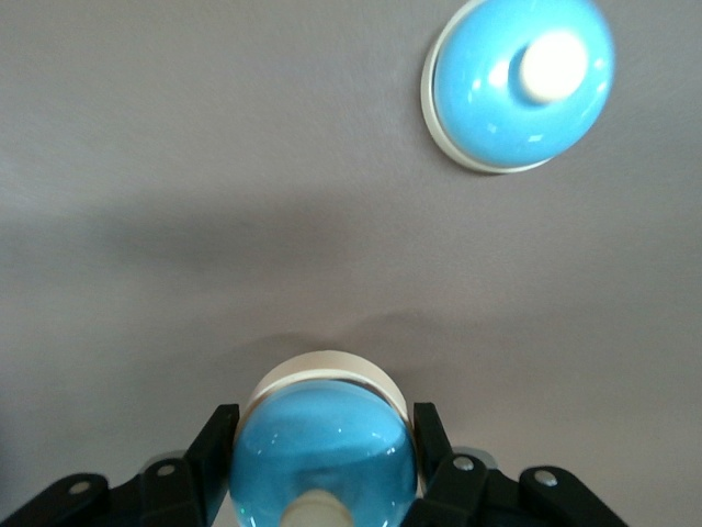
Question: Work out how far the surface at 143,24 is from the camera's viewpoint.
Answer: Depth: 157 millimeters.

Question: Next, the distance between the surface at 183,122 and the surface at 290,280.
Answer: About 76 millimeters.

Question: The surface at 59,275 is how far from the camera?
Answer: Somewhere near 178 millimeters.

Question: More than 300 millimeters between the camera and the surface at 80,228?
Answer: No.

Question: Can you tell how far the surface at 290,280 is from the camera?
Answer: I'd say 183 millimeters.

